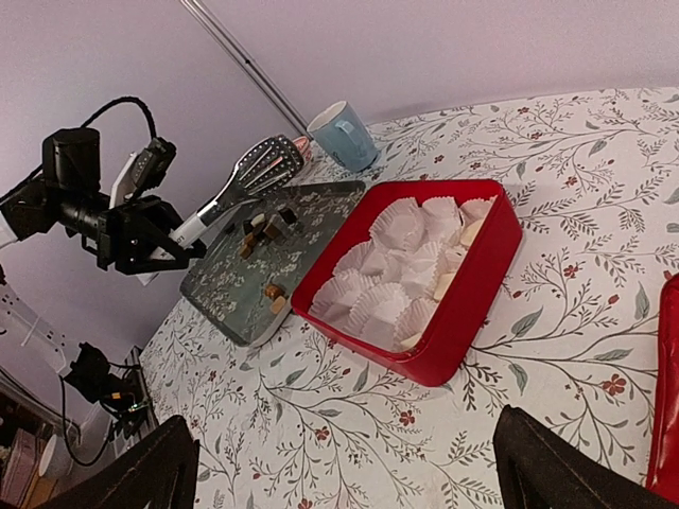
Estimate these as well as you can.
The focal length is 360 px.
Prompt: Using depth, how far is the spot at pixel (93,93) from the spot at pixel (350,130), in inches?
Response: 24.3 in

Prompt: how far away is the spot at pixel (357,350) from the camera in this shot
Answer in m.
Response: 0.319 m

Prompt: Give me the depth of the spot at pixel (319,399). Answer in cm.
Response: 34.1 cm

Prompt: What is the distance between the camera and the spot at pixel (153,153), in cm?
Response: 31.4 cm

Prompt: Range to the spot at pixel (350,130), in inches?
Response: 21.4 in

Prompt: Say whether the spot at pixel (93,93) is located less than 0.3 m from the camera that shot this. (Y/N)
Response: N

